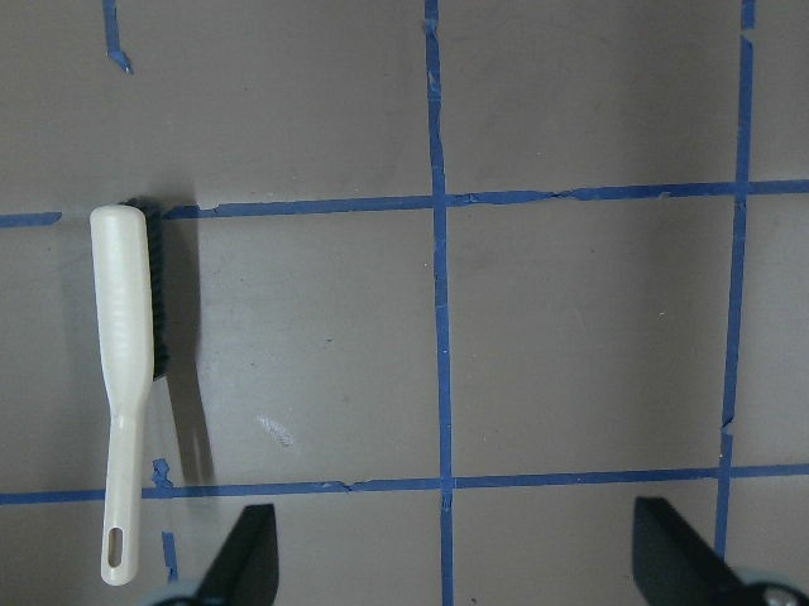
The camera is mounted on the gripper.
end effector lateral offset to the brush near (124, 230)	Left by 21.4 cm
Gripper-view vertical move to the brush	Up
